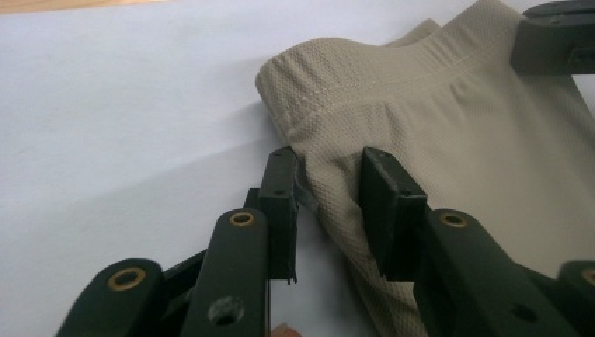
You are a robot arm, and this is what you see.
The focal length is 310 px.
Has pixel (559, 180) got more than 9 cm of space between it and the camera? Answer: yes
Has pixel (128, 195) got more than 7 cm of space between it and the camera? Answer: yes
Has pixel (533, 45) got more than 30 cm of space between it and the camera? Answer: no
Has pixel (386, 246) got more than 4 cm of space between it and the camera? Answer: yes
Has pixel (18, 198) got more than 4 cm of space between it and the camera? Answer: yes
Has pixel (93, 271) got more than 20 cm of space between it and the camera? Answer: no
